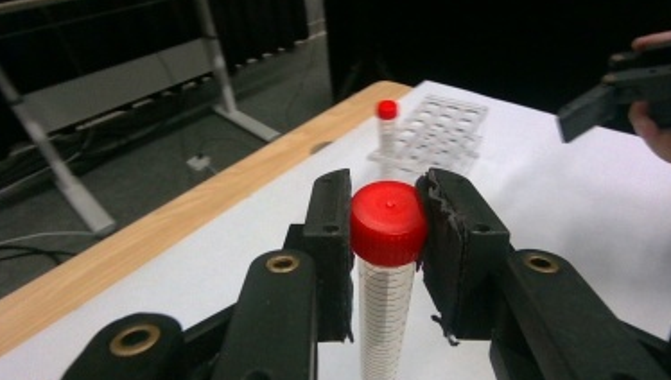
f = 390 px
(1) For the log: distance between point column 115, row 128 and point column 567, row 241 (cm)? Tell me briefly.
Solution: About 208.3 cm, straight-line.
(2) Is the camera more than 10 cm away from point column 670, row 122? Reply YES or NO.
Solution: YES
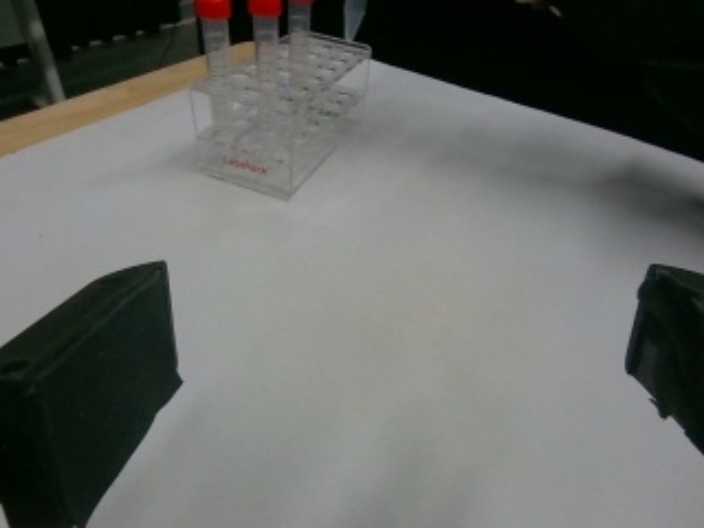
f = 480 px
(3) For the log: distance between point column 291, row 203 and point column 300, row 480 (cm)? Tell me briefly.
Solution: About 21.0 cm, straight-line.
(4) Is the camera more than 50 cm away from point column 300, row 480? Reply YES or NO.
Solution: NO
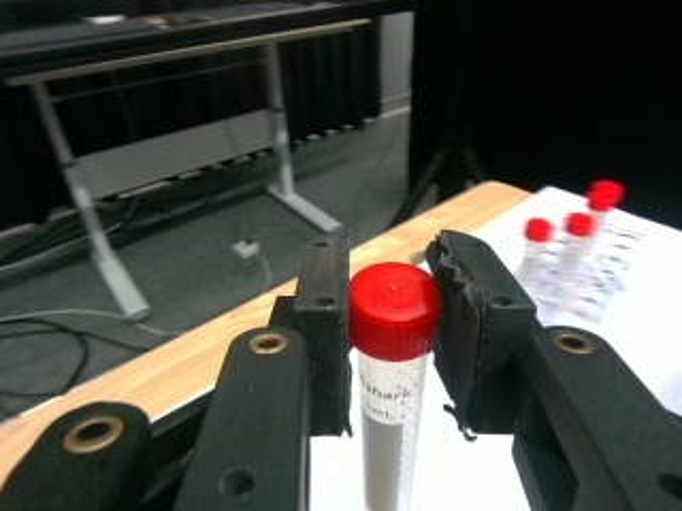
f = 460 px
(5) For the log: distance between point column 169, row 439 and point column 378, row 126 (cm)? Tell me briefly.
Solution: About 279.9 cm, straight-line.
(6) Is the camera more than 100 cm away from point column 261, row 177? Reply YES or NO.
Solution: YES
